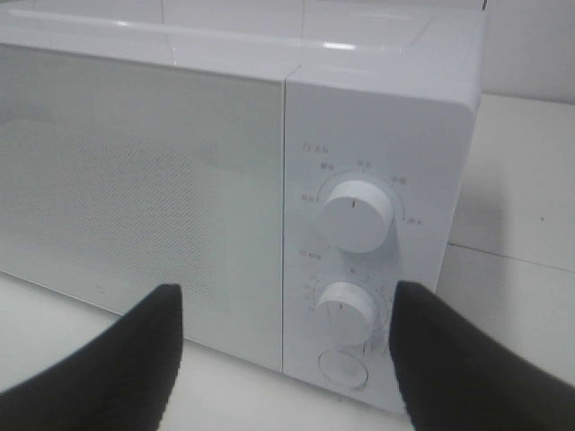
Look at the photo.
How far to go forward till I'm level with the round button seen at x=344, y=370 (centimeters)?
15.5
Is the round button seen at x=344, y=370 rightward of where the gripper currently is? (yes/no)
yes
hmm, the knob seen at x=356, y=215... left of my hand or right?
right
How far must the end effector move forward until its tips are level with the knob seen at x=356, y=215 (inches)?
4.4
